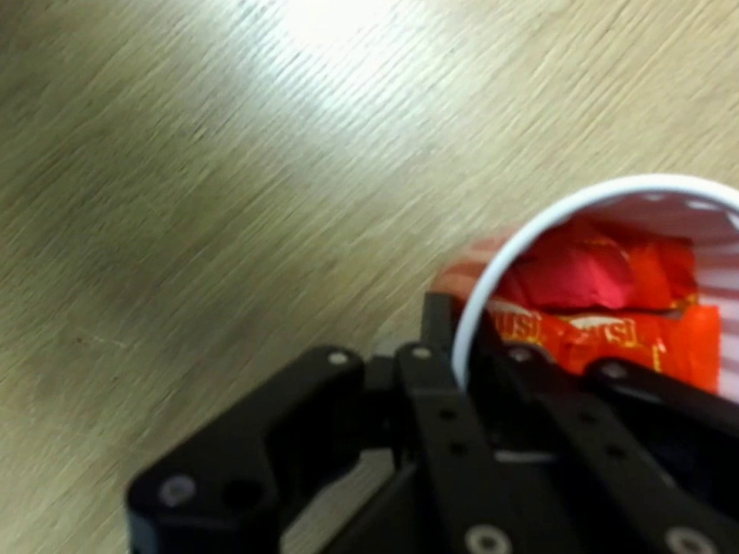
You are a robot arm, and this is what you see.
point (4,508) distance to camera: 11.3 in
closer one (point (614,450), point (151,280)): point (614,450)
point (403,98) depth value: 10.1 in
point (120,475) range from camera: 11.1 in
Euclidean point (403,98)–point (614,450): 7.8 in
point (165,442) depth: 11.0 in
